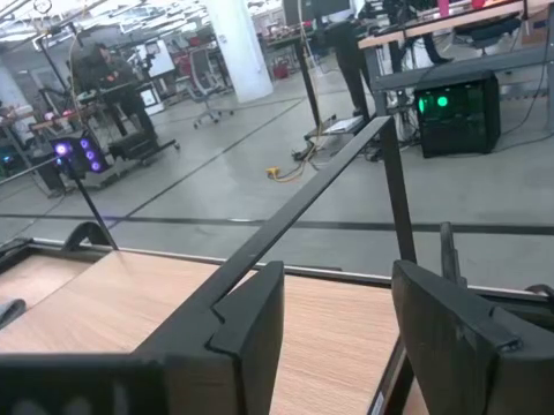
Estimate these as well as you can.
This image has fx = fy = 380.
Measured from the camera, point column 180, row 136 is 5.3 m away.
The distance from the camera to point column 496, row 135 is 2.4 m.
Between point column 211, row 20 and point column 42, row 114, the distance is 2.4 m.
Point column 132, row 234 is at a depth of 3.1 m.
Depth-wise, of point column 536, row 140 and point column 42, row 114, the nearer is point column 536, row 140.
